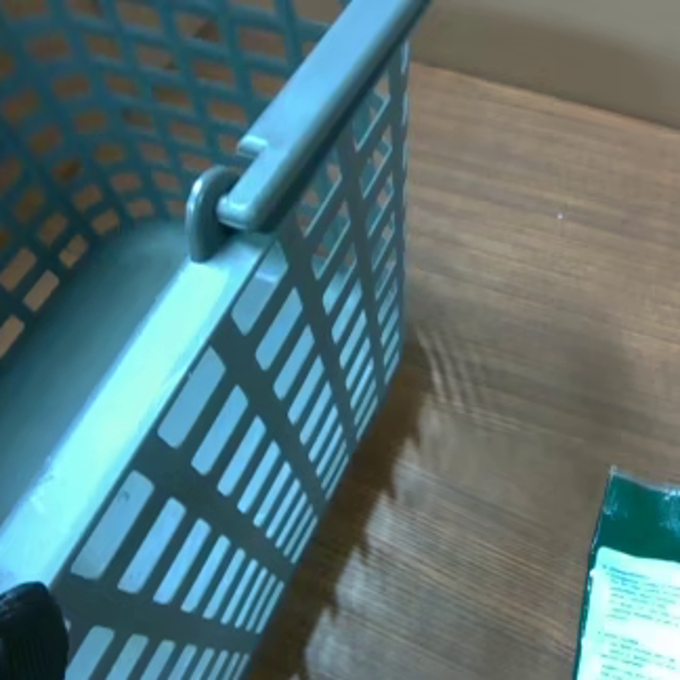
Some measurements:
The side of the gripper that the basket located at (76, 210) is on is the left.
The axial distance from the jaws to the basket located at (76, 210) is 37.1 cm.
